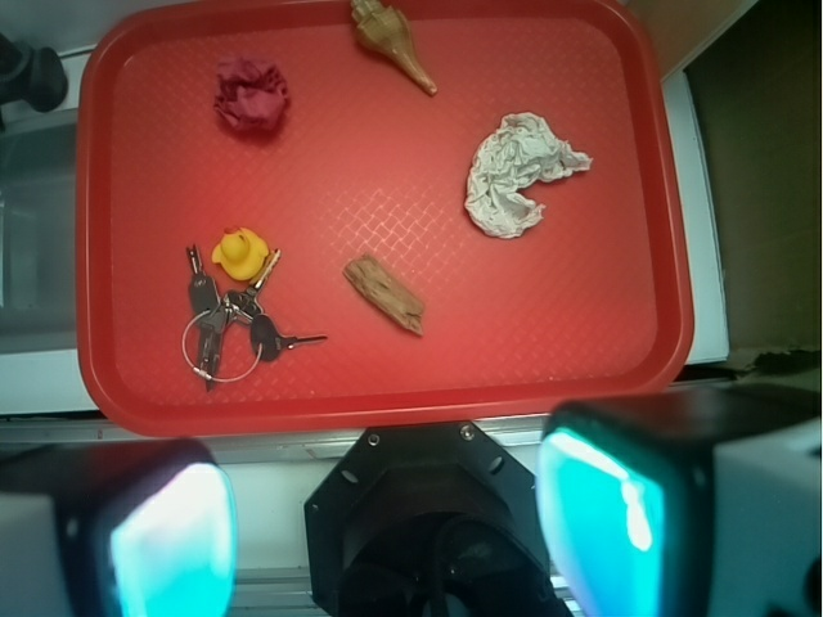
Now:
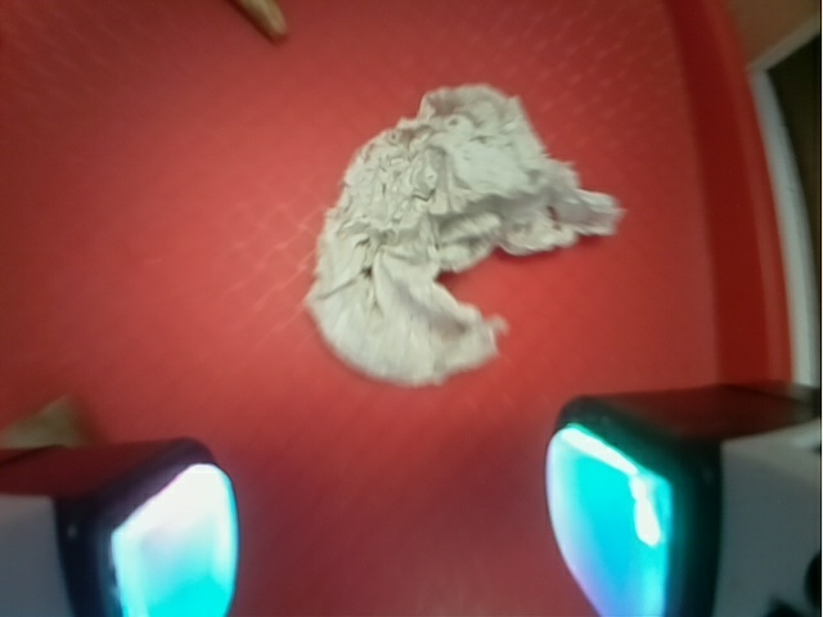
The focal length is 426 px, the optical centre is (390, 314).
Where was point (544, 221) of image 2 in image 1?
[558, 167]
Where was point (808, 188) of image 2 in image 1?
[704, 137]
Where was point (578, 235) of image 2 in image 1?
[573, 171]
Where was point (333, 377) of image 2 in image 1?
[474, 238]
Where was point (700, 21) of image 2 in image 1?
[634, 60]
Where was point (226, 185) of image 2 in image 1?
[422, 162]
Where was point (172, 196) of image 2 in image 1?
[400, 168]
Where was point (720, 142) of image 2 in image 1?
[644, 121]
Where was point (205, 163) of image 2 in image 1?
[412, 153]
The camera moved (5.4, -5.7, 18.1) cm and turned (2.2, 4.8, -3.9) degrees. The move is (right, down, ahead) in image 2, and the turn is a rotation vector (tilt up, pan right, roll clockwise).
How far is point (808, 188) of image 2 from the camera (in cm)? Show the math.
Same point in image 1: (704, 137)
Lens distortion: too large to triangulate
Depth ≈ 15.6 cm
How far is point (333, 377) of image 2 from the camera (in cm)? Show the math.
Same point in image 1: (474, 238)
Lens distortion: small
With the camera's turn undone = (474, 238) rotated by (-2.2, -4.8, 3.9) degrees = (441, 260)
Disparity in y = 260 - 377 = -117 px
Pixels from centre = 260 - 314 = -54 px
Depth = (focal length · move down - pixels from centre · move ahead) / disparity = (426 · (-5.7) - (-54) · 18.1) / (-117) = (-2428.2 - (-977.4)) / (-117) = -1450.8 / (-117) = 12.4 cm
